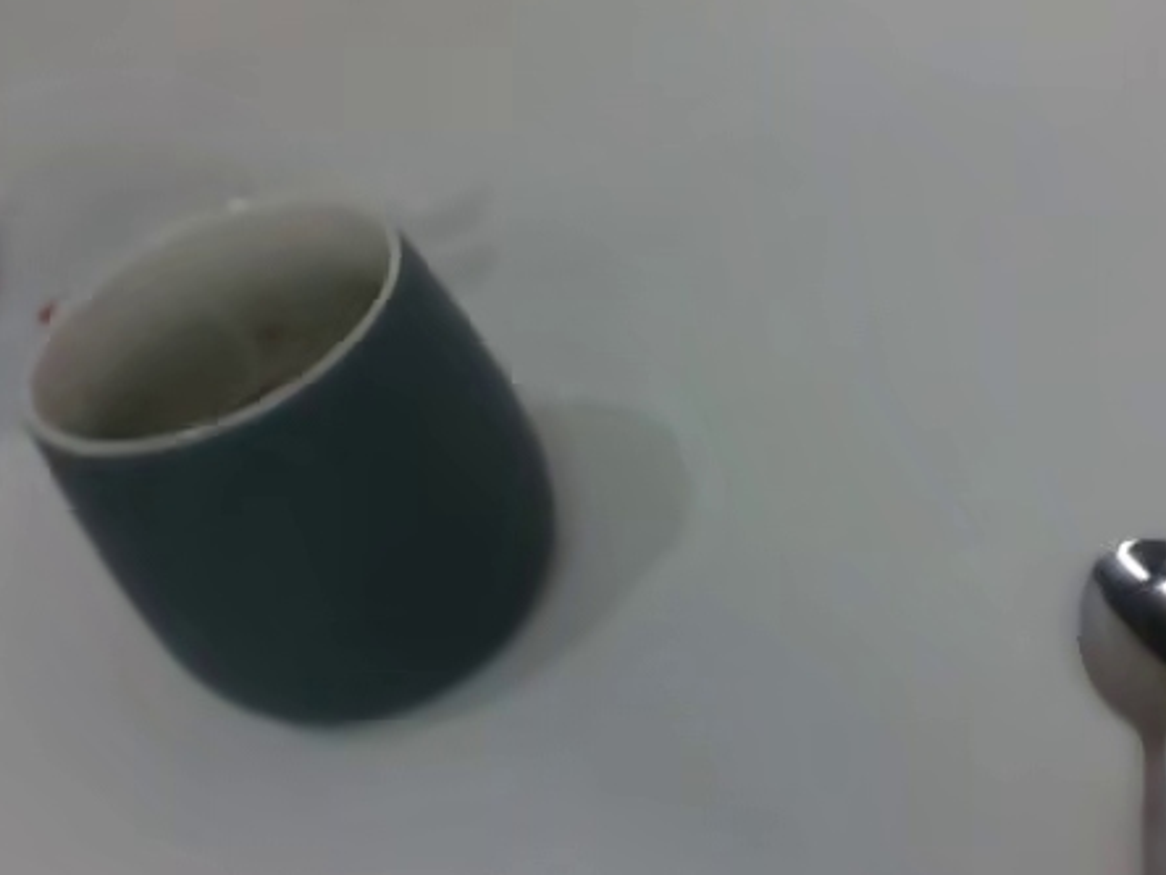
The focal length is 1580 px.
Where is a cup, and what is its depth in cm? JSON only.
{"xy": [287, 442], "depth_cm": 29.0}
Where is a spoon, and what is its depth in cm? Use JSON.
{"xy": [1148, 621], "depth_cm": 28.7}
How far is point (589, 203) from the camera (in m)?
0.462
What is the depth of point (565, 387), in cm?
40.7
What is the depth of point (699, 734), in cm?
31.9
